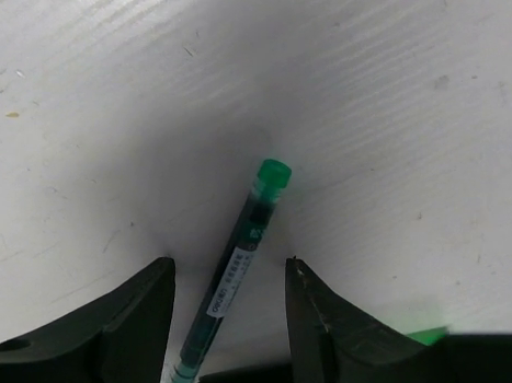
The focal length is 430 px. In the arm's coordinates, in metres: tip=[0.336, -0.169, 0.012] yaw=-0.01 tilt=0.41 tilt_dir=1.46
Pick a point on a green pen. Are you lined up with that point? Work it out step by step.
Green pen: pixel (254, 218)
Spot straight below the gripper: (228, 267)
Error right in the picture: about 0.009 m
Error up in the picture: about 0.020 m
Picture right, in the arm's axes = (cos(yaw), sin(yaw)) = (cos(-0.01), sin(-0.01)) = (1.000, -0.010)
Picture up, in the arm's axes = (-sin(yaw), cos(yaw)) = (0.010, 1.000)
Move = error right * picture right + error up * picture up = 0.009 * (1.000, -0.010) + 0.020 * (0.010, 1.000) = (0.009, 0.020) m
New position = tip + move = (0.336, -0.169) + (0.009, 0.020) = (0.345, -0.149) m
Length of the move = sqrt(0.009^2 + 0.020^2) = 0.022 m
Lined up (within 0.02 m)? 0.022 >= 0.02, so no
